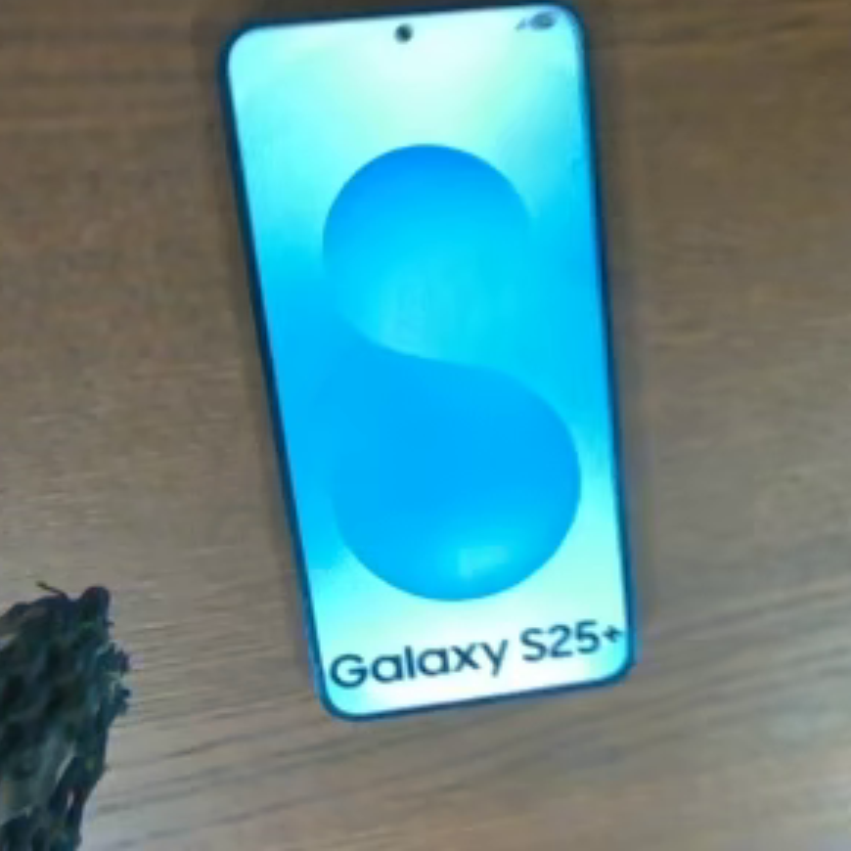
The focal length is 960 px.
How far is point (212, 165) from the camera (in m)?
0.204
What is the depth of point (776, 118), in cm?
21.8
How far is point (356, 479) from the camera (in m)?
0.213
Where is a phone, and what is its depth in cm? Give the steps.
Pixel: (412, 115)
Edge pixels: (400, 14), (462, 701)
Size in pixels = √((462 - 400)² + (701 - 14)²) = 690 px
Actual size ≈ 15.6 cm
Distance = focal length × actual size / size in pixels = 960 × 15.6 / 690 = 21.7 cm
